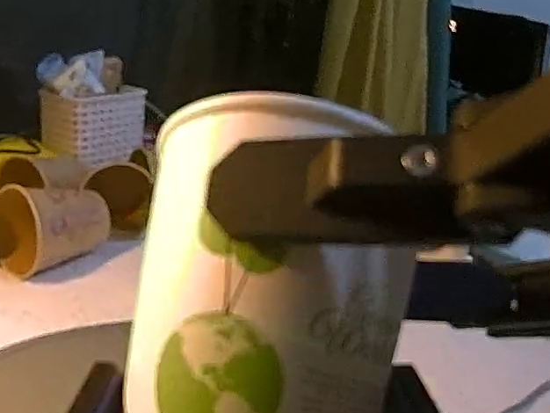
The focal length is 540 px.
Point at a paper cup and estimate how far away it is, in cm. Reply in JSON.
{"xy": [260, 358], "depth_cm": 9.2}
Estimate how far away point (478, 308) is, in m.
0.150
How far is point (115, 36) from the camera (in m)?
0.945
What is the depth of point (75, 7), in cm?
81.4
